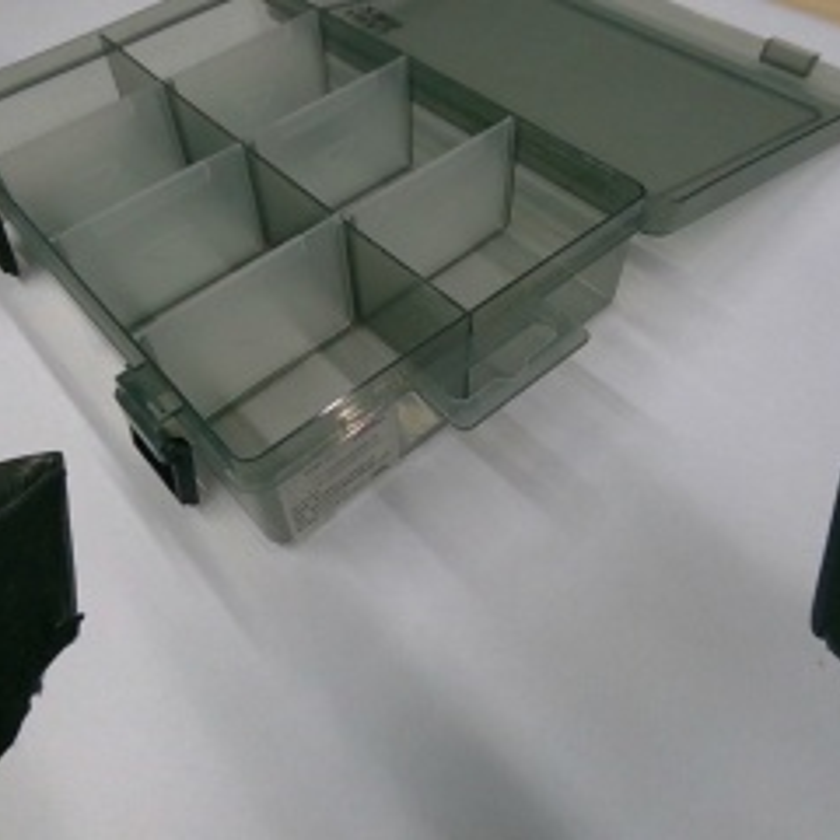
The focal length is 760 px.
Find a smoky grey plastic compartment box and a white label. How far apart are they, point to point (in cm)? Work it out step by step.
Smoky grey plastic compartment box: at (348, 225), depth ≈ 19.9 cm
White label: at (327, 481), depth ≈ 18.2 cm
Gap in the image plane ≈ 6.6 cm
Depth gap = 19.9 - 18.2 = 1.7 cm
Total distance = √(gap in the image plane² + depth gap²) = √(6.6² + 1.7²) = 6.8 cm
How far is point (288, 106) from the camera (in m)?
0.28
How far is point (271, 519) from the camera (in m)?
0.18
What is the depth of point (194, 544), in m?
0.19
